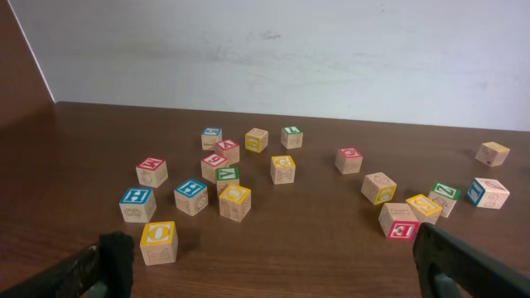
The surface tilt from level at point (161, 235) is 1°.
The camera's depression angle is 30°.
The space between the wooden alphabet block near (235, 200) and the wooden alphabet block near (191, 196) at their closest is 2 centimetres.
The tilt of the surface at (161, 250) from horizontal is 89°.
